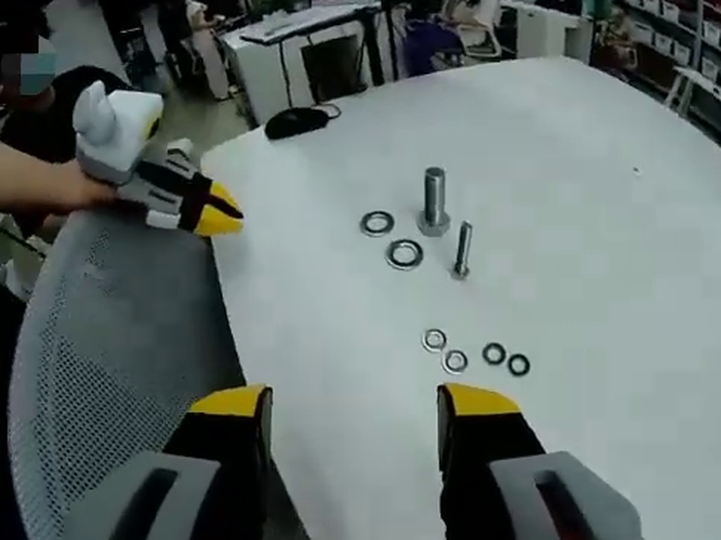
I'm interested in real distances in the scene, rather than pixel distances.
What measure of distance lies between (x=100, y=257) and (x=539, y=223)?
425 mm

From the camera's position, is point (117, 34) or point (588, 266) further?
point (117, 34)

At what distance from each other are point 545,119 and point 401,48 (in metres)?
1.80

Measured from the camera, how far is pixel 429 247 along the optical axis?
0.30 m

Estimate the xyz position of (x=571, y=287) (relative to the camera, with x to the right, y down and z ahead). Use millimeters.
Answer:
(198, 19, 245)

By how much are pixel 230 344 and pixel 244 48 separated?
2.05 metres

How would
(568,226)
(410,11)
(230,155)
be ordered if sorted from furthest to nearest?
(410,11) > (230,155) > (568,226)

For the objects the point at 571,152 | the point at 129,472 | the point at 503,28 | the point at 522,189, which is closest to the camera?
the point at 129,472

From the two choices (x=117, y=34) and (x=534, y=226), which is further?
(x=117, y=34)

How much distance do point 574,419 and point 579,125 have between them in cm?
49.5

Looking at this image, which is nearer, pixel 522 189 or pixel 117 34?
pixel 522 189

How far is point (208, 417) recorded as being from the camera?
0.267 ft

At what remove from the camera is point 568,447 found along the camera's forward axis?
0.17 meters

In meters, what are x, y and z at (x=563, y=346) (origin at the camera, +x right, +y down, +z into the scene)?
(0.168, 0.065, 0.215)

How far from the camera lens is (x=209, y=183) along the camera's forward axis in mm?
270

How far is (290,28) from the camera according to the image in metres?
0.46

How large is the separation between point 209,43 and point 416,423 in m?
4.45

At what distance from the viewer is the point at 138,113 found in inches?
6.98

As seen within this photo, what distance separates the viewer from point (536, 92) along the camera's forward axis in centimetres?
51.1

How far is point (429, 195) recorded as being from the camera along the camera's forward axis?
273mm

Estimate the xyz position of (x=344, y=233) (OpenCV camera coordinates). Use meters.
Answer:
(-0.016, -0.038, 0.324)

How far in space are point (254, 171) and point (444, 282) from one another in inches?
12.78

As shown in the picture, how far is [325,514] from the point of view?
0.548 feet
